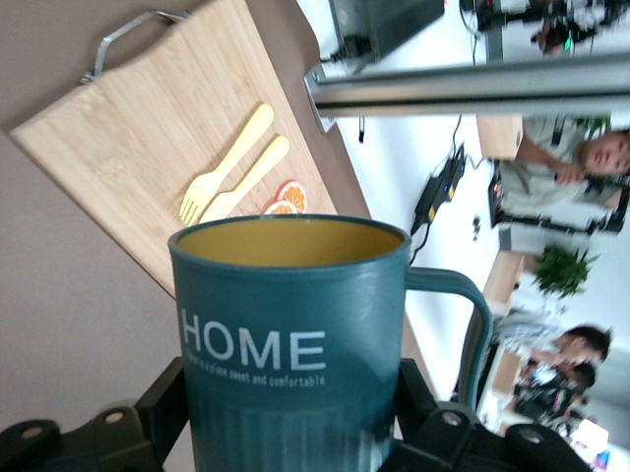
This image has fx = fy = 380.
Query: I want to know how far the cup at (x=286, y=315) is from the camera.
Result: It's 97 millimeters away.
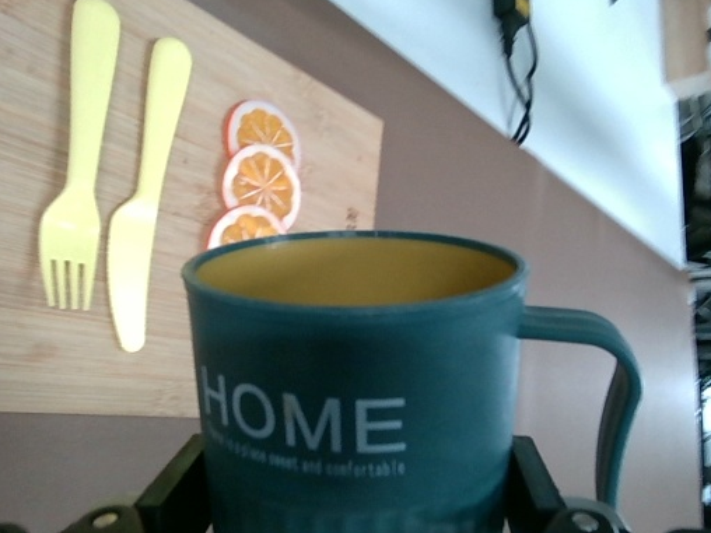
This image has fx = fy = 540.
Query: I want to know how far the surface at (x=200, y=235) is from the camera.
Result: It's 320 millimeters away.
